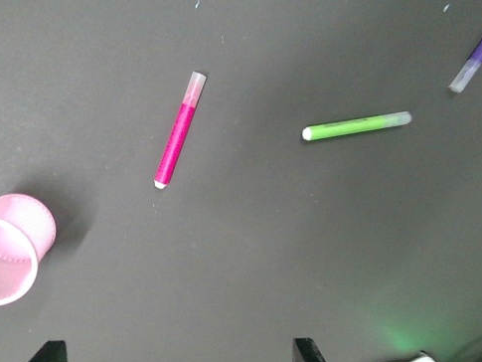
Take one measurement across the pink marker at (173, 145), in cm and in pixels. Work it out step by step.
True size ≈ 13.5 cm
Endpoints: (159, 188), (200, 73)
Size in pixels = √((200 - 159)² + (188 - 73)²) = 122 px
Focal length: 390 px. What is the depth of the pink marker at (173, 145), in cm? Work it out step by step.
Distance from the camera = focal length · true size / size in pixels = 390 · 13.5 / 122 = 43.2 cm
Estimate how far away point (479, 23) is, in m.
0.45
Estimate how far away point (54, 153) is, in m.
0.43
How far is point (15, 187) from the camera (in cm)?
43.0
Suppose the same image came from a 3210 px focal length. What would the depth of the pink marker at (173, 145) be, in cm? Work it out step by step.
Distance from the camera = focal length · true size / size in pixels = 3210 · 13.5 / 122 = 355.2 cm
